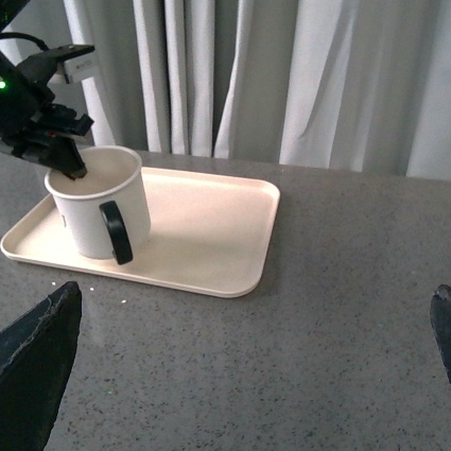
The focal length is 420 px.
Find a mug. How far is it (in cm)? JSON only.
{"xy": [102, 207], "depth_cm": 40.3}
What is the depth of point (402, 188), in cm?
60.7
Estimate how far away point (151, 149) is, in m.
0.717
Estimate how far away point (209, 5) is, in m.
0.556
